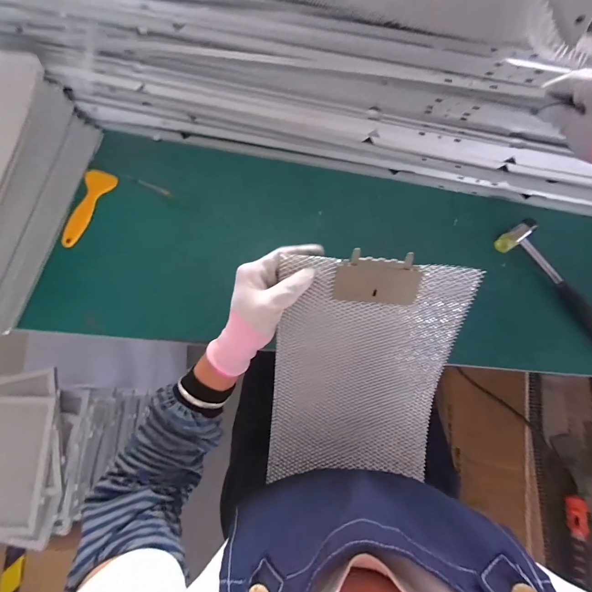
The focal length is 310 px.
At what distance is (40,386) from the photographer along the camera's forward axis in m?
0.556

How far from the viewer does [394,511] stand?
0.257 metres

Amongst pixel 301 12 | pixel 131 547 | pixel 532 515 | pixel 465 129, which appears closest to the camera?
pixel 131 547

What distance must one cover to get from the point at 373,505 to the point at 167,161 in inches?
22.54

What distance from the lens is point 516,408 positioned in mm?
624

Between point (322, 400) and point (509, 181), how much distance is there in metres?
0.438

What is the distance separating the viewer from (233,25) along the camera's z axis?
1.327 ft

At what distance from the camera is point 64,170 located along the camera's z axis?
49.1 centimetres

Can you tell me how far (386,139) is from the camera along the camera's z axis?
45.7cm

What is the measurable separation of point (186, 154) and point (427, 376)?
528 mm

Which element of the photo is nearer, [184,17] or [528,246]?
[184,17]

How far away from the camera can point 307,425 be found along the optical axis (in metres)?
0.410

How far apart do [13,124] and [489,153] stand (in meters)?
0.679

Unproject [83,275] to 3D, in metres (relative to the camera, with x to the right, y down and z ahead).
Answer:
(-0.328, -0.032, 0.479)

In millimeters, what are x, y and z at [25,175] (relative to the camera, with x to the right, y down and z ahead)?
(-386, -172, 444)

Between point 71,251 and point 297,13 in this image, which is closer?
point 297,13

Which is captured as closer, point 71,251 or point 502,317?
point 71,251

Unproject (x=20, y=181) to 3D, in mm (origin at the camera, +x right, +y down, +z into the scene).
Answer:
(-390, -162, 440)

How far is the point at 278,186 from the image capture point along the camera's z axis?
0.618 meters

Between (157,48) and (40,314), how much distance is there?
16.01 inches

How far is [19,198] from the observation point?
0.442 meters

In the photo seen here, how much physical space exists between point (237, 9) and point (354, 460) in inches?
23.50

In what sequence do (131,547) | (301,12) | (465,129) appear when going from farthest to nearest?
1. (465,129)
2. (301,12)
3. (131,547)
